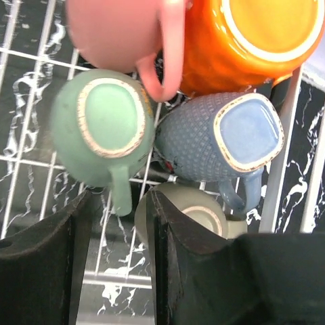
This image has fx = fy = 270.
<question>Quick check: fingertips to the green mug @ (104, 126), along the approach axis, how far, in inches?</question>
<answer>About 1.5 inches, forward only.</answer>
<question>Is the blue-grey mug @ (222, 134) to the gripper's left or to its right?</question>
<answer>Right, I think.</answer>
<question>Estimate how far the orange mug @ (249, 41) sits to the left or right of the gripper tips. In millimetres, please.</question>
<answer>77 millimetres to the right.</answer>
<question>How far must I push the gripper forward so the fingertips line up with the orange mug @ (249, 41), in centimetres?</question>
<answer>7.2 centimetres or so.</answer>
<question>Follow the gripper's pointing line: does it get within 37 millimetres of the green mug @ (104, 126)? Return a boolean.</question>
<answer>true</answer>
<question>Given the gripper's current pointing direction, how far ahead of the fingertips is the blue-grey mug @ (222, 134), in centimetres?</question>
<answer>2.5 centimetres from the fingertips.</answer>
